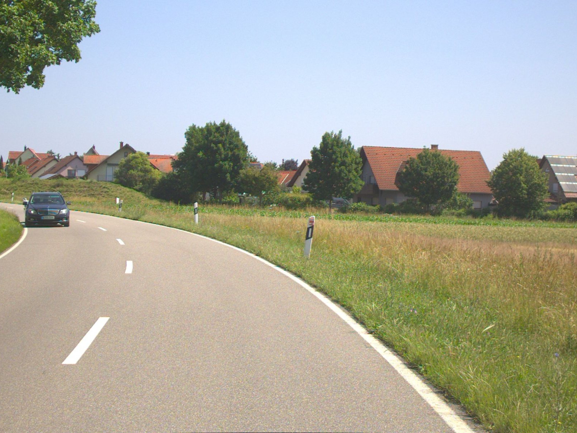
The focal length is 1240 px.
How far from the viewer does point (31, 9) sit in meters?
38.3

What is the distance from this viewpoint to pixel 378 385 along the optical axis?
976 cm

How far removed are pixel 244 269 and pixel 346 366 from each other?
42.4ft

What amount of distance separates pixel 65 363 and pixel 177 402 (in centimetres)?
229

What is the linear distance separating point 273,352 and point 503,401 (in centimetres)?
378

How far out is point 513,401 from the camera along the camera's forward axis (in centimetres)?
801

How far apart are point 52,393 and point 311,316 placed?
19.7 ft

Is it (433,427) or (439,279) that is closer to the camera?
(433,427)

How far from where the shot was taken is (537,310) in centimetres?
1432

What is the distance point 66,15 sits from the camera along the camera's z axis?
40025mm

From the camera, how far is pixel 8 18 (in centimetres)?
4173

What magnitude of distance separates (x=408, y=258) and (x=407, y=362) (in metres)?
10.1

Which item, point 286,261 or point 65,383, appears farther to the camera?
point 286,261

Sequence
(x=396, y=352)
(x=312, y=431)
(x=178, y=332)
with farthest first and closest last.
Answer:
(x=178, y=332)
(x=396, y=352)
(x=312, y=431)

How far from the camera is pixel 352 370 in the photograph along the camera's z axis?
1055 centimetres

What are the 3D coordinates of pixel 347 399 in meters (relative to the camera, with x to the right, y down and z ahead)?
(0.44, 1.35, 9.15)

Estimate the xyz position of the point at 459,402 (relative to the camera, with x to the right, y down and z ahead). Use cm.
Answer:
(125, 135, 904)

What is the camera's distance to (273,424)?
824 cm

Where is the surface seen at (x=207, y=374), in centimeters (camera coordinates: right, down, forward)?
(-68, 131, 1038)

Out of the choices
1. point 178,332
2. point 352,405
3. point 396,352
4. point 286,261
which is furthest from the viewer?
point 286,261

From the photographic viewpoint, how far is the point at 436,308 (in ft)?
50.7

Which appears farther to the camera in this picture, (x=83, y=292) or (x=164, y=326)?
(x=83, y=292)

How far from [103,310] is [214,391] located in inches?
259
